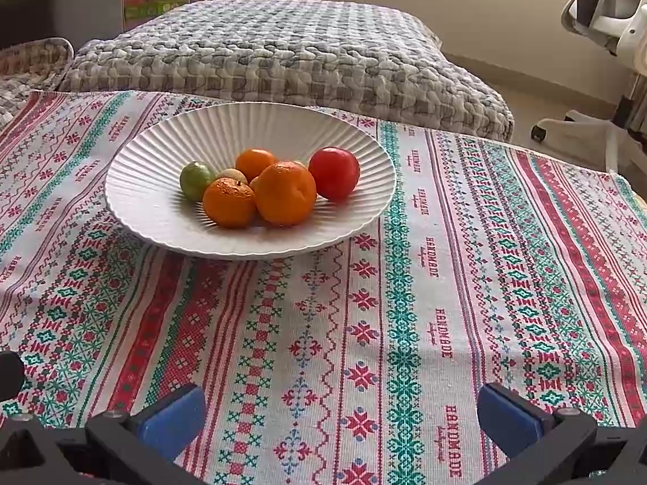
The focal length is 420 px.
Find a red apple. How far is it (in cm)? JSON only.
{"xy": [337, 172], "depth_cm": 27.9}
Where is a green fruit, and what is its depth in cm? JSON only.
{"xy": [196, 181], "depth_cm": 27.7}
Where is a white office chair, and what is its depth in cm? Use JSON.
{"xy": [628, 47], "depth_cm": 77.1}
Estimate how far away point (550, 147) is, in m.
1.286
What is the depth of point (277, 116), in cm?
35.2
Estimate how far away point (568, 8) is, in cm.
102.0
